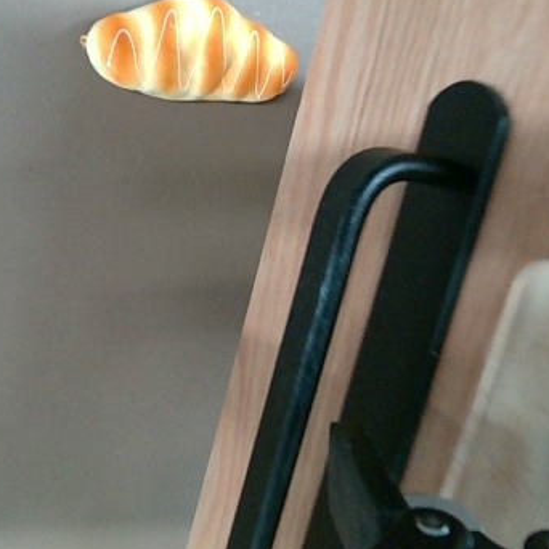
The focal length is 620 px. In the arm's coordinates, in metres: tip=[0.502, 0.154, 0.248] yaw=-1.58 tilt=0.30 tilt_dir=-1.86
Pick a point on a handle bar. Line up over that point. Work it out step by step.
Handle bar: at (313, 344)
Spot straight below the gripper: (53, 198)
Offset right in the image ≈ 0.041 m
Offset up in the image ≈ 0.018 m, ignoring height (the point only appears below the landing spot because of the viewpoint)
Image right, in the arm's axes = (cos(yaw), sin(yaw)) = (cos(-1.58), sin(-1.58)) = (-0.009, -1.000)
Image up, in the arm's axes = (-sin(yaw), cos(yaw)) = (1.000, -0.009)
Move = offset right · image right + offset up · image up = 0.041 · (-0.009, -1.000) + 0.018 · (1.000, -0.009) = (0.018, -0.041) m
Goal = tip + move = (0.502, 0.154) + (0.018, -0.041) = (0.520, 0.113) m
Length of the move = √(0.018² + (-0.041)²) = 0.045 m
Lined up before the move (within 0.02 m)? 0.045 ≥ 0.02, so no
